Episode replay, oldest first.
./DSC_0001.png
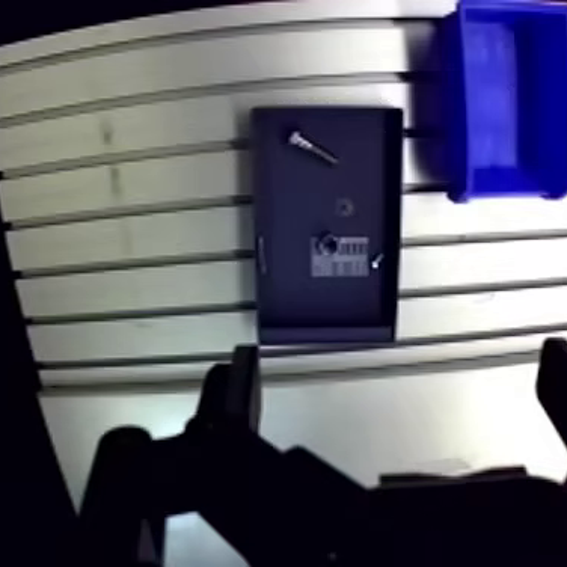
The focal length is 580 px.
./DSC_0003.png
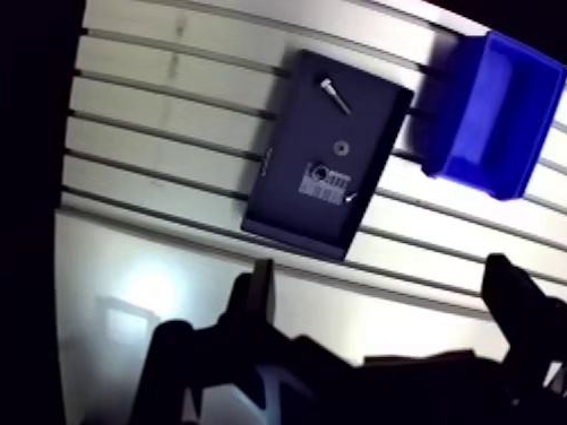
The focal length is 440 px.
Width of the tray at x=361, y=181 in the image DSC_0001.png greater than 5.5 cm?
yes

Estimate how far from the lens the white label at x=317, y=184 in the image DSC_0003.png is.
48.9 cm

